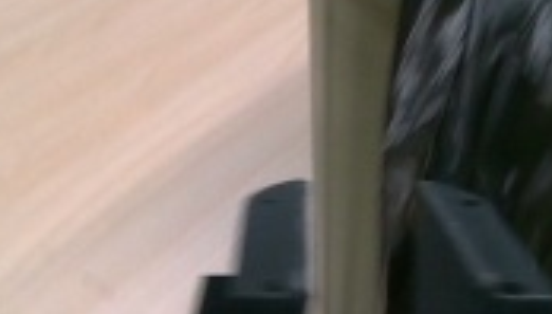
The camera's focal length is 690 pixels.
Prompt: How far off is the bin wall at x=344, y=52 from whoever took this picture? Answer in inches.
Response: 7.6

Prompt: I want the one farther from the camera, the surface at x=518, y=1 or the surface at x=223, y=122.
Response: surface at x=223, y=122

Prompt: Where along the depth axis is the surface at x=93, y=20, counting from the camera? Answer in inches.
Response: 19.0

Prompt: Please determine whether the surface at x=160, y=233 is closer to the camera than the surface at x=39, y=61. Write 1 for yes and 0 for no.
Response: 1

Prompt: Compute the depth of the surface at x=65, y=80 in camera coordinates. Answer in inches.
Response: 17.0

